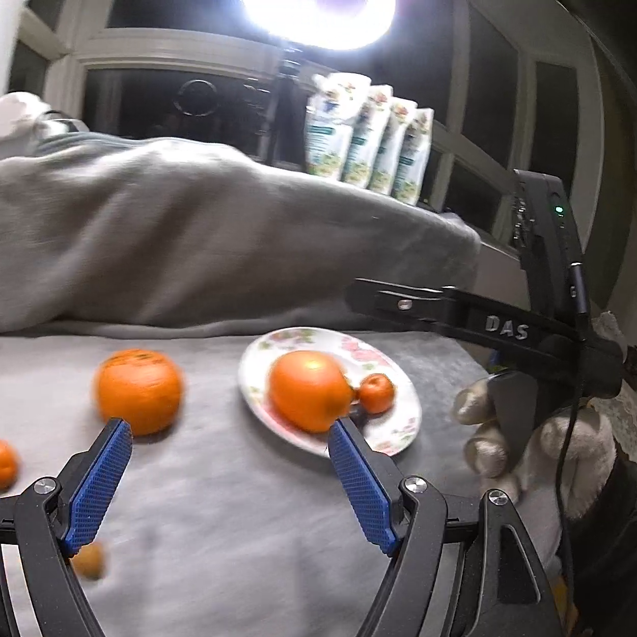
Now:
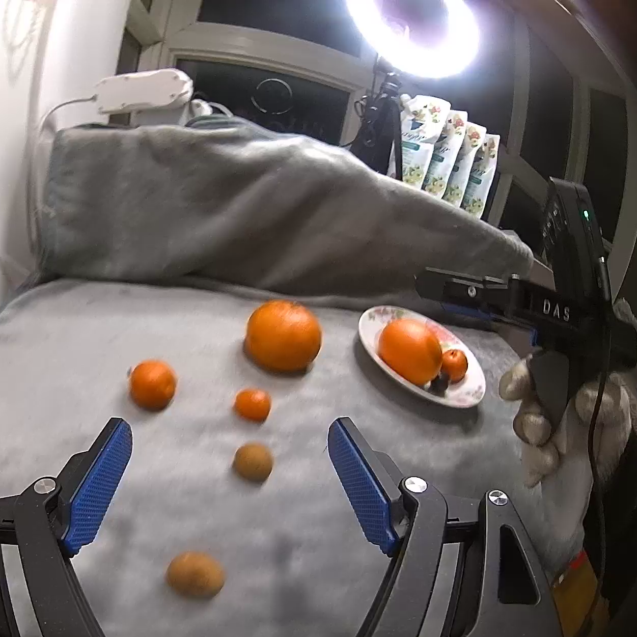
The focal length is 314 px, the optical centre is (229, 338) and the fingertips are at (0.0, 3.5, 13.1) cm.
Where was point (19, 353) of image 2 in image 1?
out of view
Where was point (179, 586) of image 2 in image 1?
out of view
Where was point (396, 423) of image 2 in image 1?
[286, 489]
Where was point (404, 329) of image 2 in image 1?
[297, 365]
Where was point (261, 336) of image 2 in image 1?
[108, 396]
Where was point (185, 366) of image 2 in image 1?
[36, 436]
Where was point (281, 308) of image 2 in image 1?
[128, 361]
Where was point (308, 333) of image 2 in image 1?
[161, 388]
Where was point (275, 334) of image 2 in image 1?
[122, 393]
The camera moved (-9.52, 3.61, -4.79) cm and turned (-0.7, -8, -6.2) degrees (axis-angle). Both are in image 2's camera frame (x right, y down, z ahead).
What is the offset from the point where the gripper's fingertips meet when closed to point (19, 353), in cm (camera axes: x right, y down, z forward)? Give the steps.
Same point in image 1: out of view, so can't triangulate
Estimated depth: about 24.9 cm
Right of the camera: about -20.0 cm
Down from the camera: about 1.5 cm
Offset = (right, down, depth) - fingertips = (-20.0, 1.5, 24.9) - (0.0, 3.5, 13.1) = (-20.0, -2.0, 11.8) cm
Between the fingers? no
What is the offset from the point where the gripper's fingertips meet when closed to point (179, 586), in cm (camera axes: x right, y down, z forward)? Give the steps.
Same point in image 1: out of view, so can't triangulate
Estimated depth: about 11.8 cm
Right of the camera: about -2.5 cm
Down from the camera: about 12.4 cm
Offset = (right, down, depth) - fingertips = (-2.5, 12.4, 11.8) - (0.0, 3.5, 13.1) = (-2.5, 8.9, -1.3) cm
Between the fingers? no
